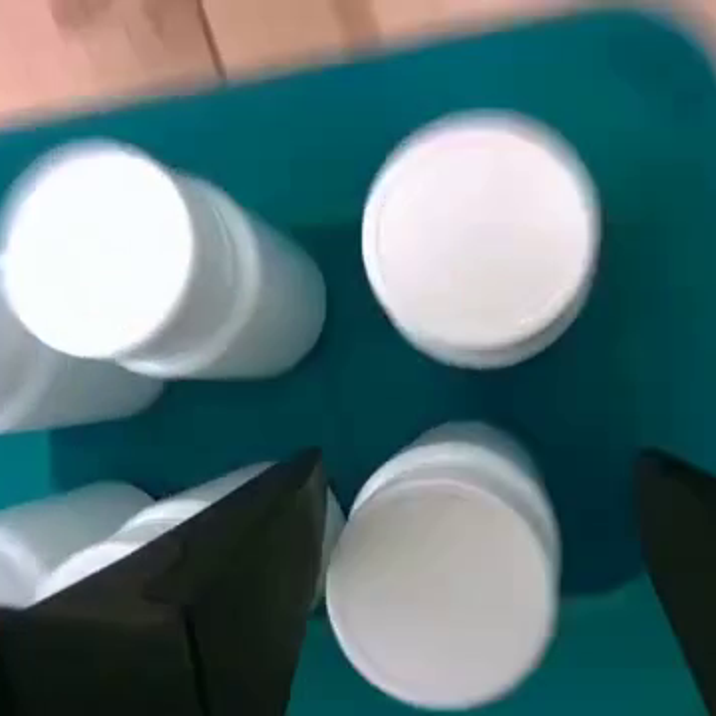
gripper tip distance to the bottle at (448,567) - 1.6 cm.
